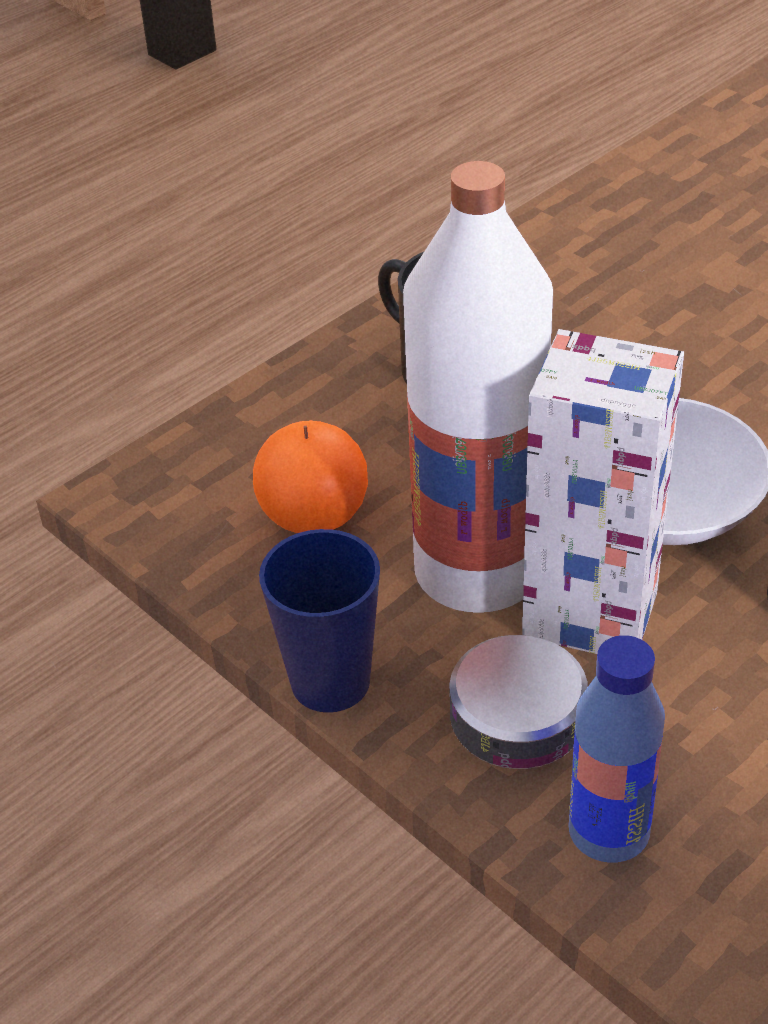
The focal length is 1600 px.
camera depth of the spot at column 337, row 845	181.4 cm
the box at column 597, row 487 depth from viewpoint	94.2 cm
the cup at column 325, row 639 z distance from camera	95.6 cm
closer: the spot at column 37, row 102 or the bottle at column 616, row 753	the bottle at column 616, row 753
